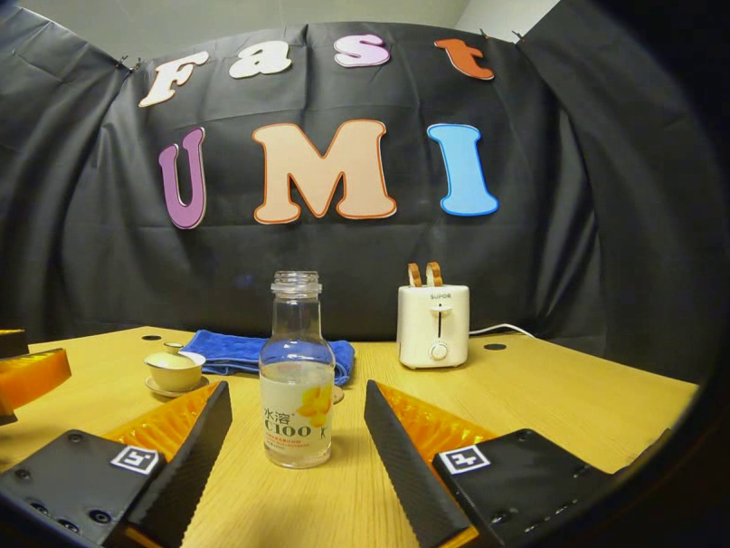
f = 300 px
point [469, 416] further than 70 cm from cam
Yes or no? no
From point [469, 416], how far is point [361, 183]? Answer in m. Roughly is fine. Just about 0.63 m.
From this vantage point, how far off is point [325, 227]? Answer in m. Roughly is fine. The camera is 0.72 m from point [325, 227].
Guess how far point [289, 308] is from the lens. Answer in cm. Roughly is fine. 20 cm.
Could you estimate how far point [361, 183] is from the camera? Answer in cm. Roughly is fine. It's 71 cm away.
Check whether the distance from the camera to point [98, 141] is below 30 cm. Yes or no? no
